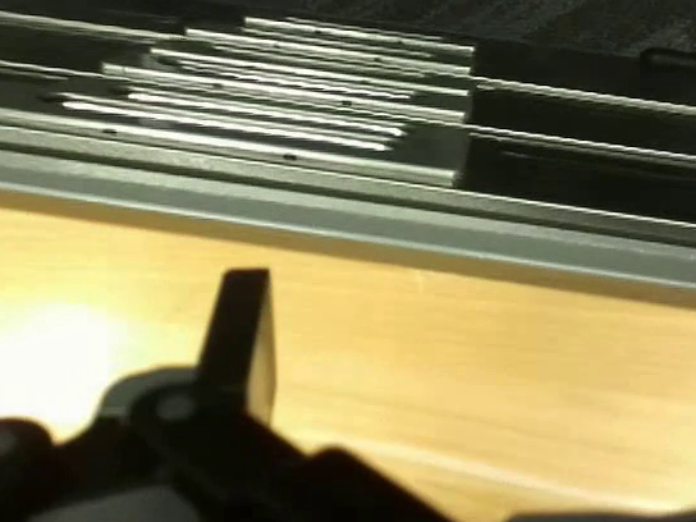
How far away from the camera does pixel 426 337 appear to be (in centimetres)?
33.6

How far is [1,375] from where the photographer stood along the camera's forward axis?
0.357 metres

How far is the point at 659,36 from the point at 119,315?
100.6 centimetres

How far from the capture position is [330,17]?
4.106 feet

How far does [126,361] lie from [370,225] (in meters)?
0.102

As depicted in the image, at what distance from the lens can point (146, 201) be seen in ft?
1.145

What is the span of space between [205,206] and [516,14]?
0.940m

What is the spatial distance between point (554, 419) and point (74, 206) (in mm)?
188

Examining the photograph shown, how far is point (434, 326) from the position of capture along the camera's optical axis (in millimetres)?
335

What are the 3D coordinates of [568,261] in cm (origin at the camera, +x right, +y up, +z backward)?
(8.0, 0.0, -33.6)

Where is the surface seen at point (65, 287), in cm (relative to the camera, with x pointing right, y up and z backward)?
(-10.1, -1.0, -34.3)

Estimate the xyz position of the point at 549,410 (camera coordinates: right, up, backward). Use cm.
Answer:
(7.2, -5.4, -33.2)

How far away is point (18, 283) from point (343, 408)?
12.6 cm

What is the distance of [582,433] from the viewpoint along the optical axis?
0.332 meters

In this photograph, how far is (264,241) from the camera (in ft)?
1.096

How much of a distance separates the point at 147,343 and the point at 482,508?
0.137 metres

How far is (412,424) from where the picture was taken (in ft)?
1.123

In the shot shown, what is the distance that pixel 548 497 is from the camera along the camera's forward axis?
0.339m
